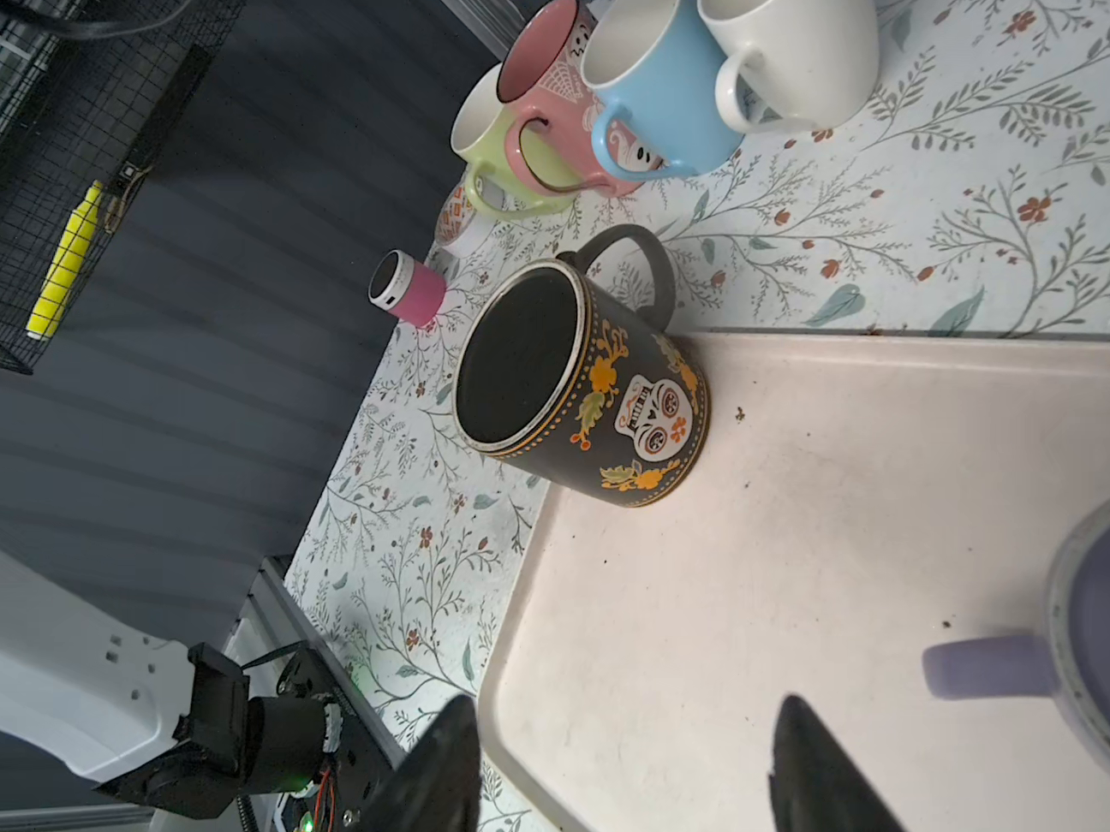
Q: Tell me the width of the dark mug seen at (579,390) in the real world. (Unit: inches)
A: 4.9 in
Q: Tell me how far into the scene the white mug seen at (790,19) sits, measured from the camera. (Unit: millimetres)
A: 294 mm
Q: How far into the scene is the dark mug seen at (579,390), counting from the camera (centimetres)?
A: 26.8 cm
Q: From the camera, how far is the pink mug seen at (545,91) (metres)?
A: 0.400 m
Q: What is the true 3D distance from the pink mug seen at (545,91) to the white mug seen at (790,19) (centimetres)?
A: 17.7 cm
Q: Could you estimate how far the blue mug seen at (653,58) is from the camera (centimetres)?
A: 34.4 cm
